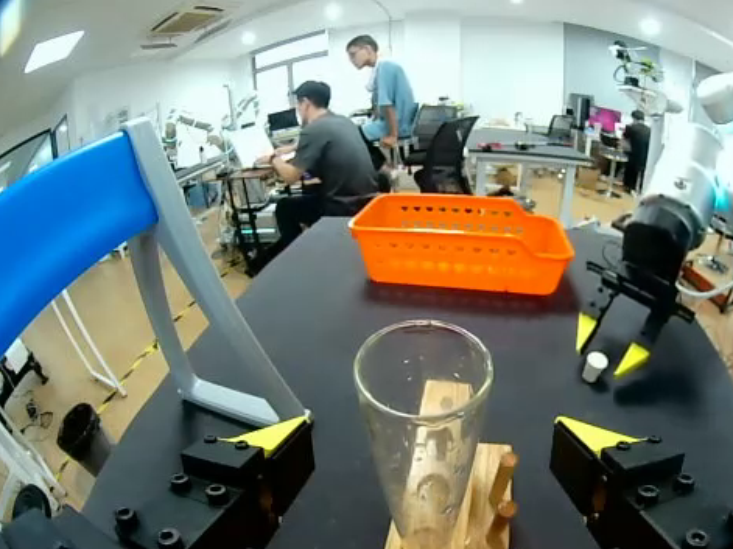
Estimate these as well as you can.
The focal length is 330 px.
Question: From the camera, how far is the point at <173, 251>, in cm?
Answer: 19.2 centimeters

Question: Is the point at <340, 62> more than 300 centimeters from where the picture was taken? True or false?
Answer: true

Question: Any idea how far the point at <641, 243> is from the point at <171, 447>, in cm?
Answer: 50.6 centimeters

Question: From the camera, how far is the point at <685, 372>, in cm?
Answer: 22.9 centimeters

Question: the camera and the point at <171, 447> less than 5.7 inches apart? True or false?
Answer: false

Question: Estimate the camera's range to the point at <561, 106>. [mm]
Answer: 3952 millimeters

